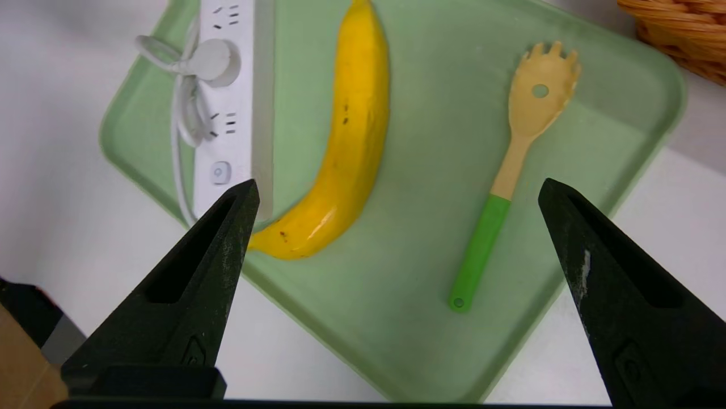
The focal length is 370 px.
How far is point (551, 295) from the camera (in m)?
0.223
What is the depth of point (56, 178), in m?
0.353
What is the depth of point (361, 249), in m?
0.261
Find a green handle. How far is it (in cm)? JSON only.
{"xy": [492, 217], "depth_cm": 22.6}
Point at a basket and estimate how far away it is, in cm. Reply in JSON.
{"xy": [682, 24], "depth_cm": 14.8}
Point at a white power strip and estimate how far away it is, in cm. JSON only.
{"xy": [233, 154], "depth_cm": 26.1}
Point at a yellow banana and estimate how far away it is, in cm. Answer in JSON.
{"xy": [326, 212], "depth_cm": 23.3}
